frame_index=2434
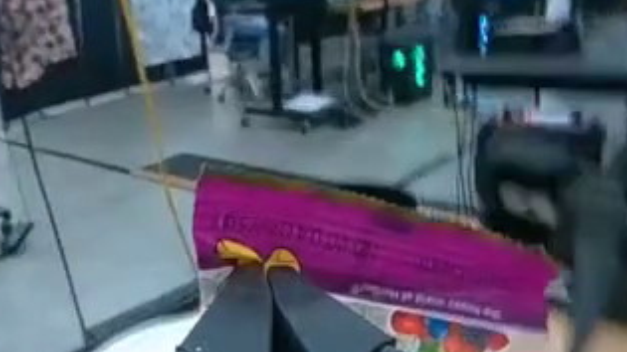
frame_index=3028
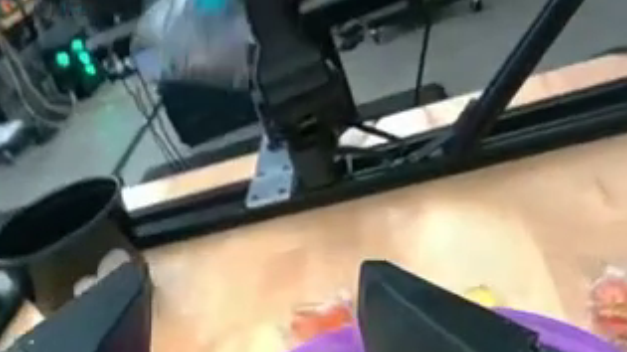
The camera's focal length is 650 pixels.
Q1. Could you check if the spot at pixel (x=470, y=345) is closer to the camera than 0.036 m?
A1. No.

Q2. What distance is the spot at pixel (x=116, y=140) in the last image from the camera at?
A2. The depth is 3.88 m.

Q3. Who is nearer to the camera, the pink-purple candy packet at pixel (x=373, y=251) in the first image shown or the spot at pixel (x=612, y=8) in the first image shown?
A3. The pink-purple candy packet at pixel (x=373, y=251) in the first image shown sits closer.

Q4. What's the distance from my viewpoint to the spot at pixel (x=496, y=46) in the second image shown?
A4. About 3.16 m from the camera.

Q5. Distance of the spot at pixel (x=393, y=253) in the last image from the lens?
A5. It's 0.59 m away.

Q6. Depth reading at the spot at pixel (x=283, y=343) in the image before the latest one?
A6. Approximately 0.08 m.

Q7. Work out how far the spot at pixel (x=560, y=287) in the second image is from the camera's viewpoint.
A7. That's 0.50 m.

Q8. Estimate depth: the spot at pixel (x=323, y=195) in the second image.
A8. Maybe 0.70 m.

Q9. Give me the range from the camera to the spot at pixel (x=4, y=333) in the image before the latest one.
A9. 2.24 m or so.

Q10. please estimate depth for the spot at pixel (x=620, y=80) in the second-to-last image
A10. The spot at pixel (x=620, y=80) in the second-to-last image sits about 1.24 m away.

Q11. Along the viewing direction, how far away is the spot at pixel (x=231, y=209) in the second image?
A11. It's 0.73 m away.

